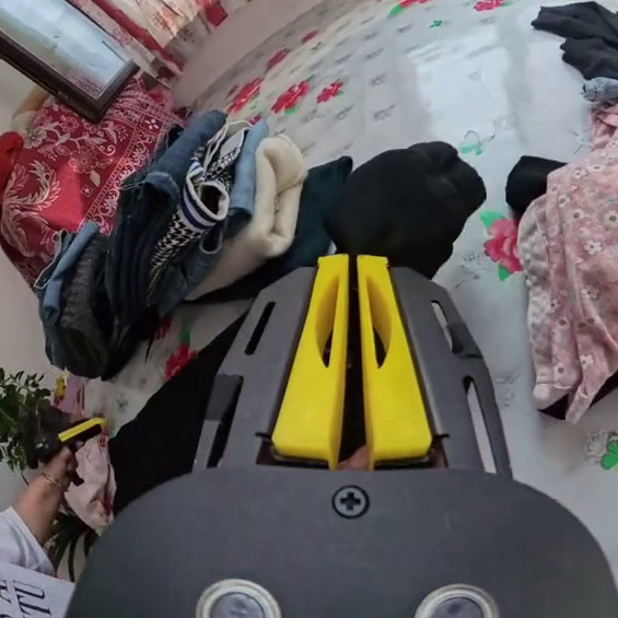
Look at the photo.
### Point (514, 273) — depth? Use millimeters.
Roughly 393 millimeters.

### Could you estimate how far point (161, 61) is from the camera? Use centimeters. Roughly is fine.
Roughly 149 centimeters.

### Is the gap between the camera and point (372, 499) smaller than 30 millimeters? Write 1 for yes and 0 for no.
0

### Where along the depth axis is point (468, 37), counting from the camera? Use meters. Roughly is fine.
Roughly 0.57 meters.

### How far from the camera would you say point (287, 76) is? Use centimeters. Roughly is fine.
Roughly 116 centimeters.

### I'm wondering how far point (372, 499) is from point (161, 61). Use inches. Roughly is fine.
Roughly 95 inches.

